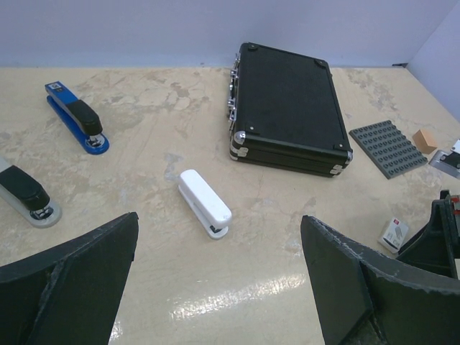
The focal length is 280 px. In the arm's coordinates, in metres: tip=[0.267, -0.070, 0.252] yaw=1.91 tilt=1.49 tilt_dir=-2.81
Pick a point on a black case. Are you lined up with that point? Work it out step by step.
Black case: pixel (284, 115)
Where the gripper would land if it went straight down: (188, 312)
Offset right in the image ≈ 0.135 m
Offset up in the image ≈ 0.312 m
Image right, in the arm's axes = (cos(yaw), sin(yaw)) = (cos(1.91), sin(1.91)) = (-0.333, 0.943)
Image up, in the arm's axes = (-sin(yaw), cos(yaw)) = (-0.943, -0.333)
Move = offset right × image right + offset up × image up = 0.135 × (-0.333, 0.943) + 0.312 × (-0.943, -0.333) = (-0.339, 0.023) m
Goal = tip + move = (0.267, -0.070) + (-0.339, 0.023) = (-0.072, -0.047) m
Length of the move = √((-0.339)² + 0.023²) = 0.340 m
Lined up (within 0.02 m)? 0.340 ≥ 0.02, so no
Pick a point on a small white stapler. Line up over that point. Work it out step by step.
Small white stapler: pixel (206, 205)
Where the gripper would land if it went straight down: (188, 312)
Offset right in the image ≈ 0.010 m
Offset up in the image ≈ 0.124 m
Image right, in the arm's axes = (cos(yaw), sin(yaw)) = (cos(1.91), sin(1.91)) = (-0.333, 0.943)
Image up, in the arm's axes = (-sin(yaw), cos(yaw)) = (-0.943, -0.333)
Move = offset right × image right + offset up × image up = 0.010 × (-0.333, 0.943) + 0.124 × (-0.943, -0.333) = (-0.120, -0.032) m
Goal = tip + move = (0.267, -0.070) + (-0.120, -0.032) = (0.147, -0.102) m
Length of the move = √((-0.120)² + (-0.032)²) = 0.124 m
Lined up already (within 0.02 m)? 0.124 ≥ 0.02, so no
